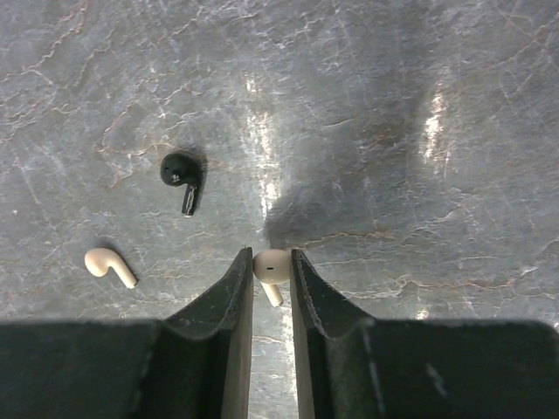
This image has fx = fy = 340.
**Question:** Give the depth of point [13, 207] relative to the camera. Measure in cm.
**Answer:** ~20.4 cm

**Question:** Please tell me the depth of point [277, 311] as seen from the camera. Measure in cm.
**Answer:** ~17.9 cm

**Question:** Report the depth value at point [114, 246]. Measure in cm.
**Answer:** ~19.3 cm

**Question:** Is point [277, 88] more than 21 cm from where the picture was taken?
**Answer:** no

**Question:** Point [333, 109] is how far from the camera? Measure in cm.
**Answer:** ~13.0 cm

**Question:** What is the distance between the camera and point [362, 183]? Measure in cm.
**Answer:** ~13.8 cm

